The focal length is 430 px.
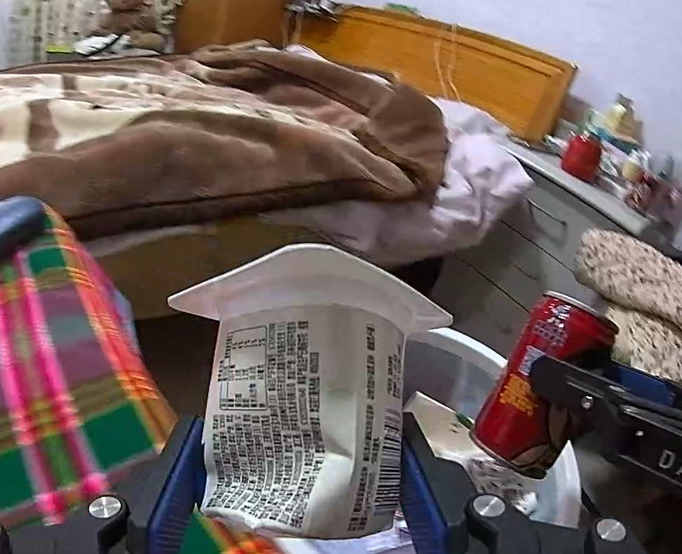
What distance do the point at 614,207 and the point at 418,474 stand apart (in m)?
0.826

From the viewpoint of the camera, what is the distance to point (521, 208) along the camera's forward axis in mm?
856

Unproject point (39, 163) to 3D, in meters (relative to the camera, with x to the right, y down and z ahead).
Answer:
(-0.447, -0.184, 0.524)

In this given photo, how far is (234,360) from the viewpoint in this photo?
104mm

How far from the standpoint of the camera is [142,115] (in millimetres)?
732

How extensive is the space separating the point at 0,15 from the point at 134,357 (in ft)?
8.739

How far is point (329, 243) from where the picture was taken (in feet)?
2.575

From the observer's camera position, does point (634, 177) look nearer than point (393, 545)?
No

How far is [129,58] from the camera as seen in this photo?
152.4 cm

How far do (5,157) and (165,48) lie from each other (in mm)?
2011

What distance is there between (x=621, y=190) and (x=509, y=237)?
0.285m

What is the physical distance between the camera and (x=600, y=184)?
2.605 feet

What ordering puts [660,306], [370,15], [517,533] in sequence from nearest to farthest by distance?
1. [517,533]
2. [660,306]
3. [370,15]

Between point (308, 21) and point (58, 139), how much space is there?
5.045 feet

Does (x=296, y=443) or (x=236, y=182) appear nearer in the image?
(x=296, y=443)

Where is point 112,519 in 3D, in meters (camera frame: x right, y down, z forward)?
(-0.043, 0.046, 0.065)

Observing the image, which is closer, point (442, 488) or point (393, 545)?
point (442, 488)

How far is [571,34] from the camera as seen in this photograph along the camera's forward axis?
40.99 inches

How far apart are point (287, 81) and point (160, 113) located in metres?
0.608

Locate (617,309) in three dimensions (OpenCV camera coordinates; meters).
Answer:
(0.435, 0.040, 0.578)

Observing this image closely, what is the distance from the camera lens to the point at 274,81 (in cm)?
125.2

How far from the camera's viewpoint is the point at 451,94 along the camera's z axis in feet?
4.363

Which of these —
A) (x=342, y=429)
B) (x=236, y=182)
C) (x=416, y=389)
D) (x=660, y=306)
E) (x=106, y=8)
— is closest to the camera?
(x=342, y=429)
